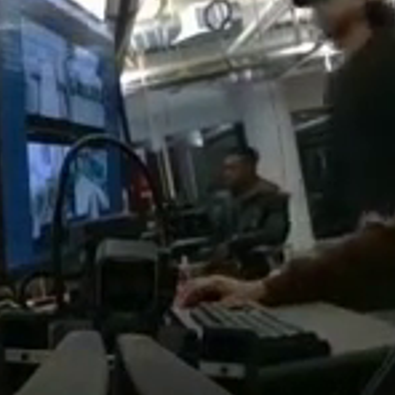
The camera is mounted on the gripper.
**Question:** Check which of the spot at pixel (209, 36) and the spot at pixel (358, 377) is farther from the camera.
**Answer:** the spot at pixel (209, 36)

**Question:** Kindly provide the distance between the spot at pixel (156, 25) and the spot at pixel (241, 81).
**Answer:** 0.5 m

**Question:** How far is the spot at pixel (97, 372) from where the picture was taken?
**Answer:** 0.1 m

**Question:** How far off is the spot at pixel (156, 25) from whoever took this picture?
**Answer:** 4.6 m

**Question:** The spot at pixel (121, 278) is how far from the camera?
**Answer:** 0.6 m

